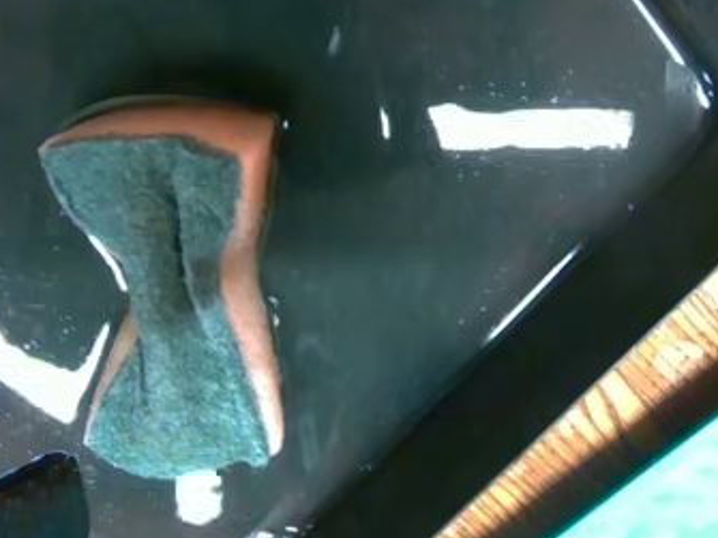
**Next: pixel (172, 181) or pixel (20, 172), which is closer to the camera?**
pixel (172, 181)

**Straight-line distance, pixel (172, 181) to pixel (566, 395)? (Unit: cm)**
11.1 centimeters

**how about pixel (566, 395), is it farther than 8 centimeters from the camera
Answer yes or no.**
yes

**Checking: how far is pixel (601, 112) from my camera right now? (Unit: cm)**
18.9 centimeters

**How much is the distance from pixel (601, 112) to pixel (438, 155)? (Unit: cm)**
4.8 centimeters

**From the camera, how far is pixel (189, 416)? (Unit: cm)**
18.1 centimeters

